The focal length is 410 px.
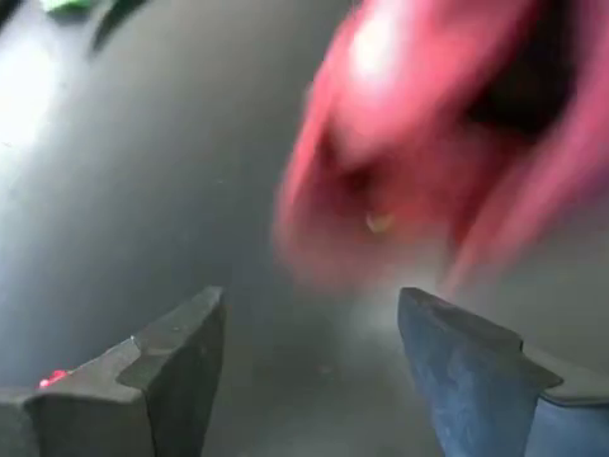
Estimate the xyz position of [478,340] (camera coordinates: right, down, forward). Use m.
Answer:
(0.031, 0.020, 0.076)

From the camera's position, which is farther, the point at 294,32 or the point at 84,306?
the point at 294,32

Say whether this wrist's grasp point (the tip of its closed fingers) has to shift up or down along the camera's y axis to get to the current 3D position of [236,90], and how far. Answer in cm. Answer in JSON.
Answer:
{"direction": "up", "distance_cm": 13.2}

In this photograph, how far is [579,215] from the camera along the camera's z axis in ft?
0.96

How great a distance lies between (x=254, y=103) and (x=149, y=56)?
0.11 metres

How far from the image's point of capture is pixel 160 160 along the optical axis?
12.60 inches

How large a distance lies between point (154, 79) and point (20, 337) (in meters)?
0.23

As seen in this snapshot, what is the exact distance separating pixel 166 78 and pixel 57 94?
9.9cm

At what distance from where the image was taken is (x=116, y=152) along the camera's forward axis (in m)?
0.32

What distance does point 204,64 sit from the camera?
340mm

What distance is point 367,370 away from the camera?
0.28 meters

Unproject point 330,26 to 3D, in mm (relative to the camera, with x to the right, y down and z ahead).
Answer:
(21, -167, 342)

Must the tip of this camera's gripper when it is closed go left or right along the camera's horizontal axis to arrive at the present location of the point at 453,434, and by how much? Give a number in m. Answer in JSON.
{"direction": "right", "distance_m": 0.027}

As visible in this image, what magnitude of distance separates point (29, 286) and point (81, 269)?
1.73 inches

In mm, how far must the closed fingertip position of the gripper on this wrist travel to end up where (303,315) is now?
180

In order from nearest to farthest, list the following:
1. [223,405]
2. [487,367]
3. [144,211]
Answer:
[487,367] → [223,405] → [144,211]

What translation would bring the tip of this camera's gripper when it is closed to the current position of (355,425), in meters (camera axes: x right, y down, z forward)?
(0.030, 0.108, 0.157)

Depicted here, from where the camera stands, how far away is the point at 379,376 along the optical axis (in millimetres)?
274

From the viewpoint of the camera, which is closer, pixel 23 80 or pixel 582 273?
pixel 582 273

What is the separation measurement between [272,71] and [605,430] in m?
0.33

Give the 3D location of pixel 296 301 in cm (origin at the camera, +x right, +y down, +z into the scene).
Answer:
(-0.6, 5.1, 28.7)

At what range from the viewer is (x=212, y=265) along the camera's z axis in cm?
29.7

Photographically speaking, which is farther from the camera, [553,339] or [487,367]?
[553,339]

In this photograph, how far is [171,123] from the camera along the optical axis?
328 millimetres

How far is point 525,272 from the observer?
28.5 cm

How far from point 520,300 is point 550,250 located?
4.0cm

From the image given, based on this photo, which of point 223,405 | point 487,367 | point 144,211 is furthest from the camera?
point 144,211
